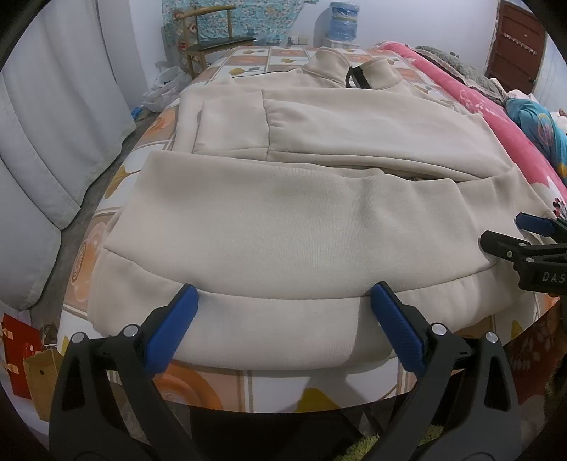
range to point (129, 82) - 1.09 m.
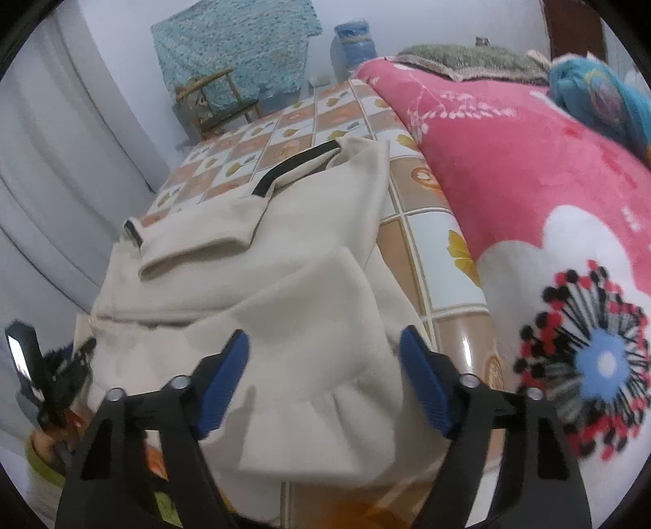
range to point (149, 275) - 0.28 m.
